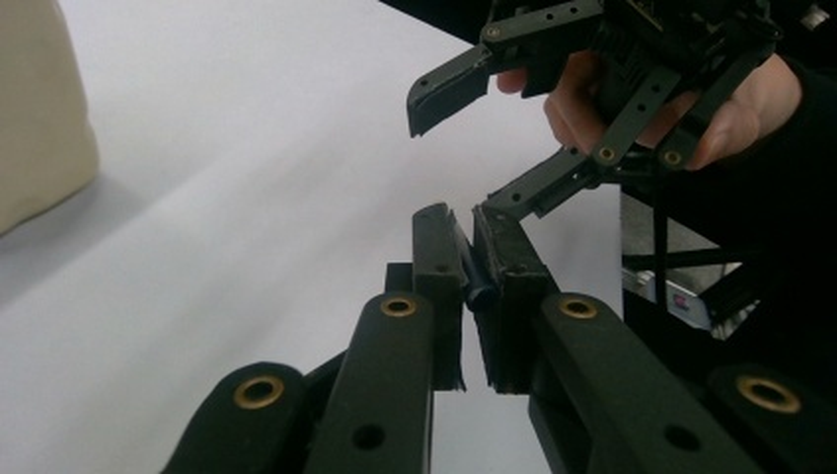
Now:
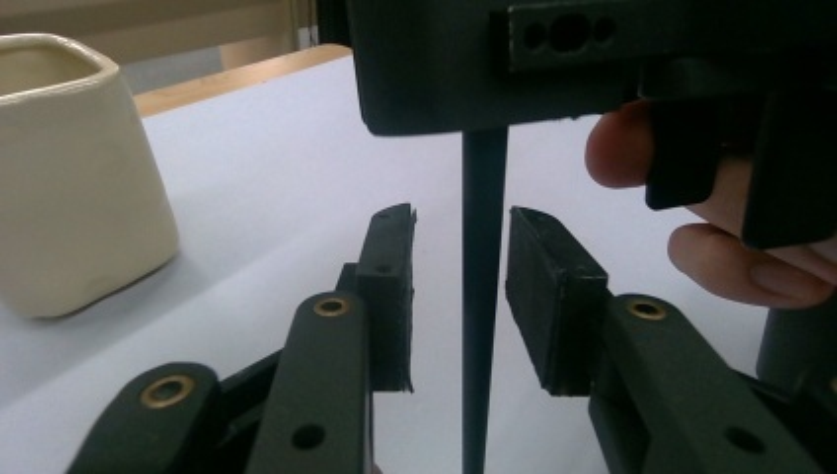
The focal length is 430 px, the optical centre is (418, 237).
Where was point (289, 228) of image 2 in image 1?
[214, 144]
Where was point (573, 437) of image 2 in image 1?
hidden
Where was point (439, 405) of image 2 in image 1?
hidden
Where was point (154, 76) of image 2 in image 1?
out of view
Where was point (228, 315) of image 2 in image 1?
[181, 231]
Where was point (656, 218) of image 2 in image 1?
[527, 137]
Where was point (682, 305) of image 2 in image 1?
hidden
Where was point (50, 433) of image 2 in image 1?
[31, 357]
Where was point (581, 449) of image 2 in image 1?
hidden
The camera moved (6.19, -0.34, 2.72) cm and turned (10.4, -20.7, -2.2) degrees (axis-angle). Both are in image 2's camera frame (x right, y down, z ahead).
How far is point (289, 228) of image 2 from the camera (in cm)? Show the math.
In image 1: (214, 144)
Lens distortion: small
Without the rotation = (214, 144) rotated by (-10.4, 20.7, 2.2) degrees = (387, 225)
Disparity in x = 387 - 289 = 98 px
Pixels from centre = 387 - 418 = -31 px
Depth = (focal length * move right - pixels from centre * move ahead) / disparity = (430 * 6.19 - (-31) * 2.72) / 98 = (2661.7 - (-84.32)) / 98 = 2746.02 / 98 = 28.0 cm
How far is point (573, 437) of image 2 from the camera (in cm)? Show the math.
In image 1: hidden, so can't triangulate
Depth by eye ≈ 18.9 cm
